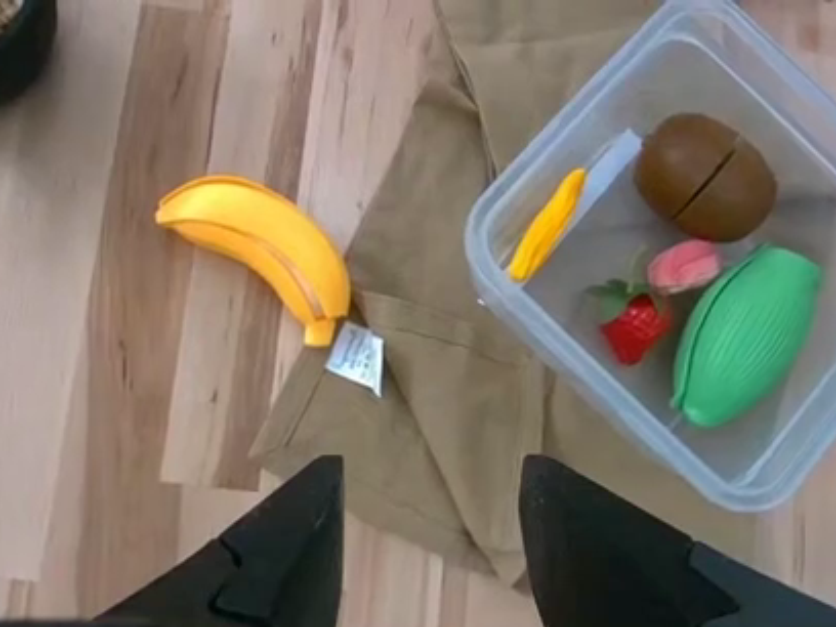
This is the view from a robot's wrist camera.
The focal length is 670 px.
Split the photo with one vertical cut so the brown kiwi and the yellow banana land in different parts: is the yellow banana in the left or right part?
Left

Moving your eyes downward from the top of the picture, which do you hit first: the red strawberry at pixel <634, 326> or the brown kiwi?
The brown kiwi

Suppose the right side of the image were blacked out. Would the brown kiwi be hidden?
Yes

From the camera's view, which of left or right makes the statement 'the red strawberry at pixel <634, 326> lies to the ___ of the yellow banana' untrue?
Left

Turning the image 90 degrees counterclockwise, in which half would the red strawberry at pixel <634, 326> land, top or bottom?
Top

